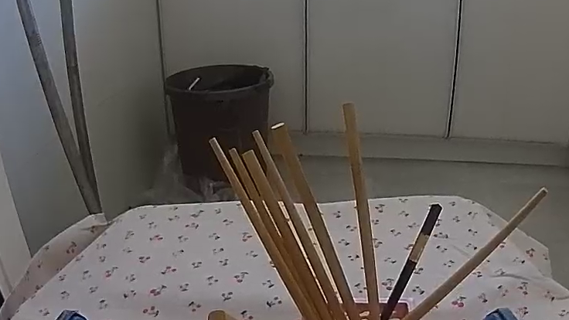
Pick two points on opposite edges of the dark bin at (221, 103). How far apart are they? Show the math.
True span ≈ 21.6 cm
Edge pixels: (176, 132), (268, 114)
Span in the image = √((268 - 176)² + (132 - 114)²) = 94 px
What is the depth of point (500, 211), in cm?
109.9
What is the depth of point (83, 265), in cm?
51.6
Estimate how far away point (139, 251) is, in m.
0.539
